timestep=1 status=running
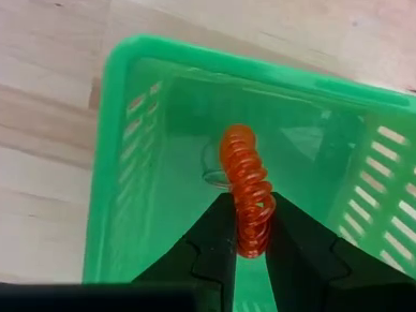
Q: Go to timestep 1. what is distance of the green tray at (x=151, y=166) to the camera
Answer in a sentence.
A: The camera sees the green tray at (x=151, y=166) at a depth of 149 mm.
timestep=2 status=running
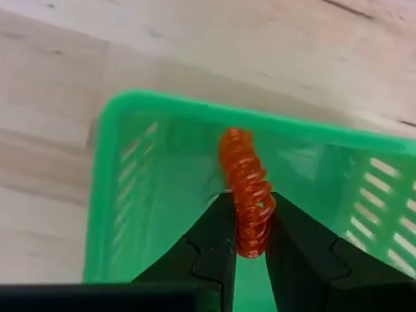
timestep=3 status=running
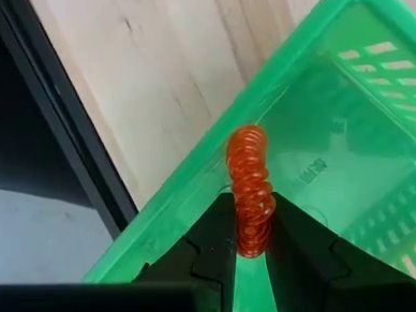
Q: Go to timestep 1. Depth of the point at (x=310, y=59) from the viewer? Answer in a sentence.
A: The camera depth at the point at (x=310, y=59) is 138 mm.
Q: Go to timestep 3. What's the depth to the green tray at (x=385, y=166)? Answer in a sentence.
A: The range from the camera to the green tray at (x=385, y=166) is 143 mm.
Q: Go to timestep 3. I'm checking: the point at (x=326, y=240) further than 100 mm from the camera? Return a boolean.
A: false
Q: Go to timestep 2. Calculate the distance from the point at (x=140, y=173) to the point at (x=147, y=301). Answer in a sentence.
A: Measured point to point, the point at (x=140, y=173) and the point at (x=147, y=301) are 110 mm apart.
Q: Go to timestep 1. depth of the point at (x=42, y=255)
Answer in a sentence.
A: The depth of the point at (x=42, y=255) is 168 mm.
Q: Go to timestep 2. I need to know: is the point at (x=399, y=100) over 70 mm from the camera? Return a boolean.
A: true
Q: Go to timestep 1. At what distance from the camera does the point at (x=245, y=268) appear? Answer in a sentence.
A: The point at (x=245, y=268) appears at a camera distance of 178 mm.
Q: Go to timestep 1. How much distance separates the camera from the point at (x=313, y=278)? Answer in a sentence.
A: The estimated depth of the point at (x=313, y=278) from the camera is 62 mm.
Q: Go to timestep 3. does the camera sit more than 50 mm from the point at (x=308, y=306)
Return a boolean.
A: true
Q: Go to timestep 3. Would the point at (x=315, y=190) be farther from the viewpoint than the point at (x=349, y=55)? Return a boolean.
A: true
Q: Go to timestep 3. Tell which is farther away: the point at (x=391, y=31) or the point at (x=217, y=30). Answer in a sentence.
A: Checking the point at (x=391, y=31) against the point at (x=217, y=30), the farther from the camera turns out to be the point at (x=217, y=30).
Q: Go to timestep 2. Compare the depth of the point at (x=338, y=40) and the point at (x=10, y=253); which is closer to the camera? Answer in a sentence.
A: Of the point at (x=10, y=253) and the point at (x=338, y=40), the one nearer the lens is the point at (x=338, y=40).
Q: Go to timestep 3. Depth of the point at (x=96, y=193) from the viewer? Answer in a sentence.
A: Seen from the camera, the point at (x=96, y=193) lies at a depth of 173 mm.
